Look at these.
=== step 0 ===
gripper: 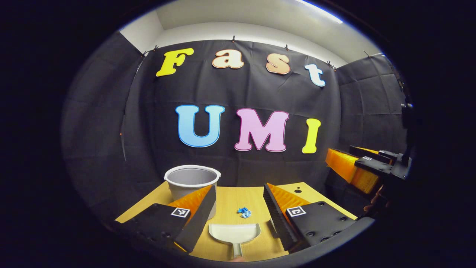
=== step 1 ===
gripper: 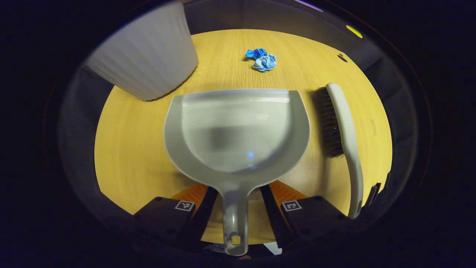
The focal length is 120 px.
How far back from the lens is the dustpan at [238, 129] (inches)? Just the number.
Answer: 6.6
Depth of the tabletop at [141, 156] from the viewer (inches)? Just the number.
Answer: 7.5
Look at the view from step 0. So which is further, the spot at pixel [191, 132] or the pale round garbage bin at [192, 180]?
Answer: spot at pixel [191, 132]
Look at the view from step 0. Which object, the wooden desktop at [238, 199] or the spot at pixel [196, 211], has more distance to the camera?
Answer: wooden desktop at [238, 199]
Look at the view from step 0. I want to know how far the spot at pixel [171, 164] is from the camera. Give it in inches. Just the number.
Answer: 28.0
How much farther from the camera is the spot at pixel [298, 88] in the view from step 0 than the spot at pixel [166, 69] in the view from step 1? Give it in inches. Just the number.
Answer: 23.3
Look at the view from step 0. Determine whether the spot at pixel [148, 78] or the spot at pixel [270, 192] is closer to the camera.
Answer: spot at pixel [270, 192]
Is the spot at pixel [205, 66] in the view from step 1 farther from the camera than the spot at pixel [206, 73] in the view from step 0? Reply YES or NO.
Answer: NO
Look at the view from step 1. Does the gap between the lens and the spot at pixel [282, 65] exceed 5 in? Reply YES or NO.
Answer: YES
